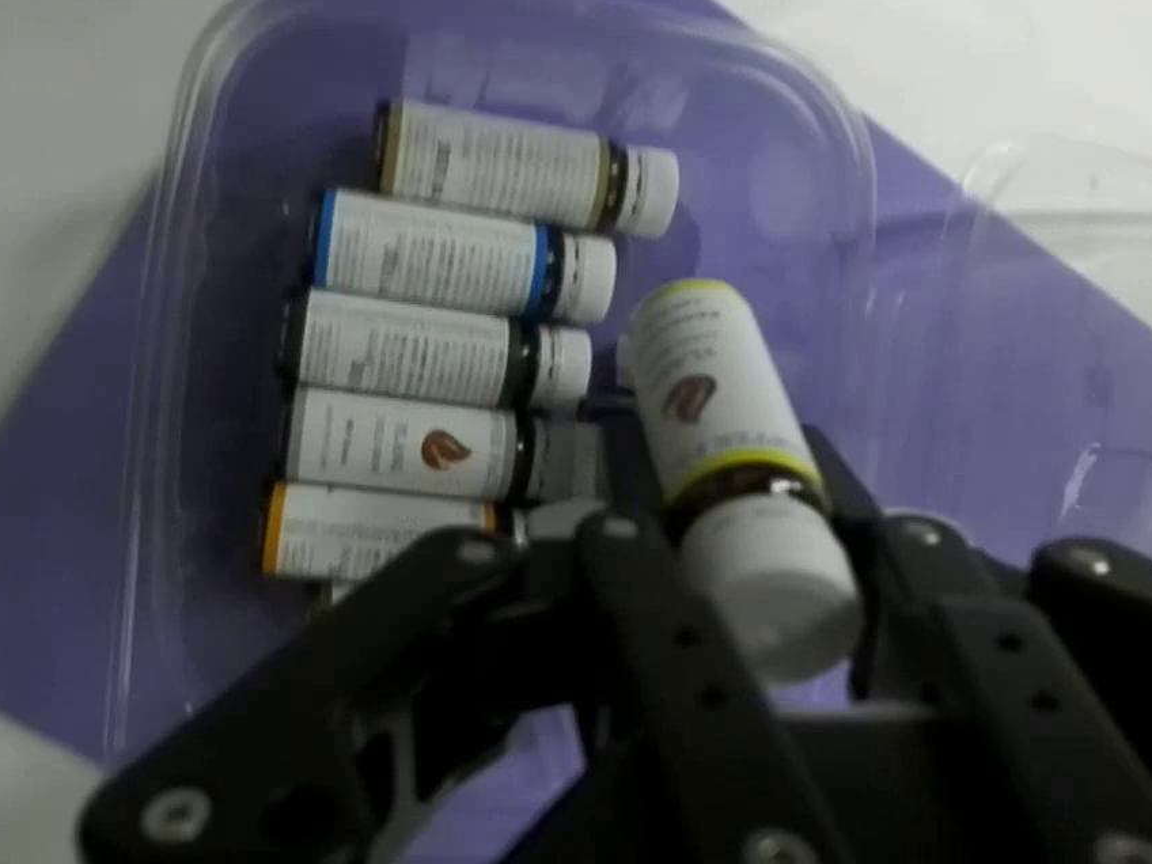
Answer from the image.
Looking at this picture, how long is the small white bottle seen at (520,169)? 7.6cm
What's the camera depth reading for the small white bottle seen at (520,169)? 24.0cm
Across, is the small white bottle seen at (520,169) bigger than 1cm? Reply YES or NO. YES
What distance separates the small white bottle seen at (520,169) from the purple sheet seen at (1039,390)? 17.2cm
